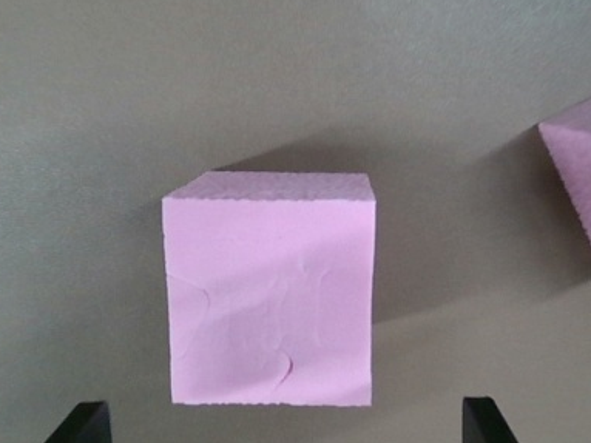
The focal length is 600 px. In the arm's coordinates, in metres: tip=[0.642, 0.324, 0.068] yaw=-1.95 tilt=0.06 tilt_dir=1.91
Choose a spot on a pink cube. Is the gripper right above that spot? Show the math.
Pink cube: pixel (272, 307)
Where the gripper would land: (291, 389)
Gap right in the picture: about -0.005 m
Gap up in the picture: about 0.026 m
Picture right, in the arm's axes = (cos(yaw), sin(yaw)) = (cos(-1.95), sin(-1.95)) = (-0.370, -0.929)
Picture up, in the arm's axes = (-sin(yaw), cos(yaw)) = (0.929, -0.370)
Move = gap right * picture right + gap up * picture up = -0.005 * (-0.370, -0.929) + 0.026 * (0.929, -0.370) = (0.026, -0.005) m
Target = tip + move = (0.642, 0.324) + (0.026, -0.005) = (0.668, 0.319) m
Length of the move = sqrt(0.026^2 + (-0.005)^2) = 0.026 m
Lined up (within 0.02 m)? 0.026 >= 0.02, so no
